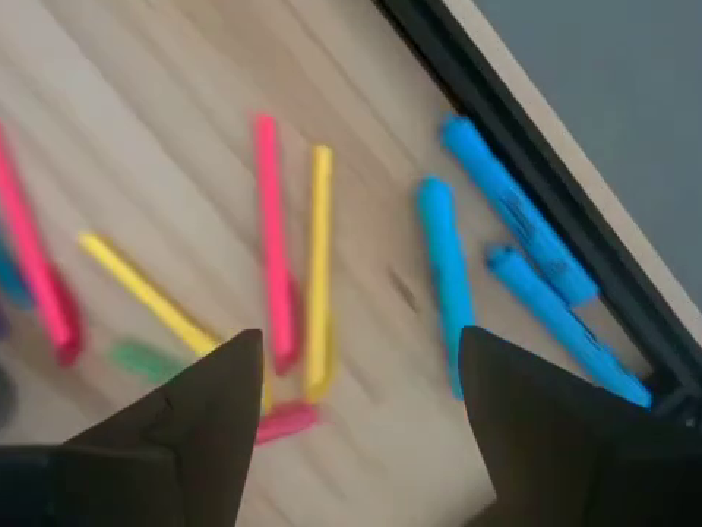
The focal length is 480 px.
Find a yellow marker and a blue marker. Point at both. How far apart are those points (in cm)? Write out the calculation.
Yellow marker: at (318, 353), depth: about 25.5 cm
Blue marker: at (559, 265), depth: about 24.9 cm
Gap in the image plane: about 13.6 cm
Depth gap = 25.5 - 24.9 = 0.6 cm
Distance = sqrt(gap in the image plane^2 + depth gap^2) = sqrt(13.6^2 + 0.6^2) = 13.6 cm
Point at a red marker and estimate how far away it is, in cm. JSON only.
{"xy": [57, 316], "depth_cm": 25.0}
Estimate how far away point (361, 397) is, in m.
0.269
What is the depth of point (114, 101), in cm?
24.8
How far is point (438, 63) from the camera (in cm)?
24.3
